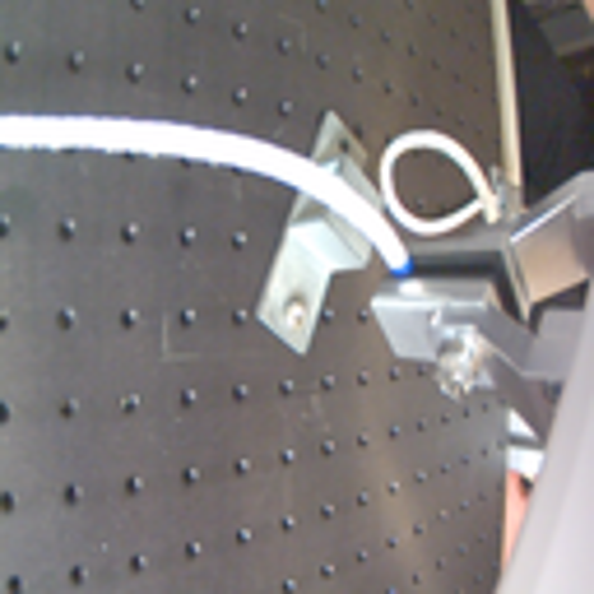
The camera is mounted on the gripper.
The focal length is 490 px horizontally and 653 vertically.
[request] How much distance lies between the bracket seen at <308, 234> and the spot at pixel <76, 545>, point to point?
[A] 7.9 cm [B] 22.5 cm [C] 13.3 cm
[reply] C
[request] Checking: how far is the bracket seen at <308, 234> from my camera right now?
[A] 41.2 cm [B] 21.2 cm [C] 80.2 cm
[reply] B
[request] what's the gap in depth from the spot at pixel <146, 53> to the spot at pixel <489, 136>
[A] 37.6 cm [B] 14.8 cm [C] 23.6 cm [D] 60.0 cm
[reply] B
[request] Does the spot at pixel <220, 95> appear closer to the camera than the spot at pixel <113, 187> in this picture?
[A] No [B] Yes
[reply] A
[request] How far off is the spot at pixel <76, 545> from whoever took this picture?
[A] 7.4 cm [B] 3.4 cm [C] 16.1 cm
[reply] C
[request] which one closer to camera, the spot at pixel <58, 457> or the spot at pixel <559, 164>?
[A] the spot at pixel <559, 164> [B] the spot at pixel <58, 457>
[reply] B
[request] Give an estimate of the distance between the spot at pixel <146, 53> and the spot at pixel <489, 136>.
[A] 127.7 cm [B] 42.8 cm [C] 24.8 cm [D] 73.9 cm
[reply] C
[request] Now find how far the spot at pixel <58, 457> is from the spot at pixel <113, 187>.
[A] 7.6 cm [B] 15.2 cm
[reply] A
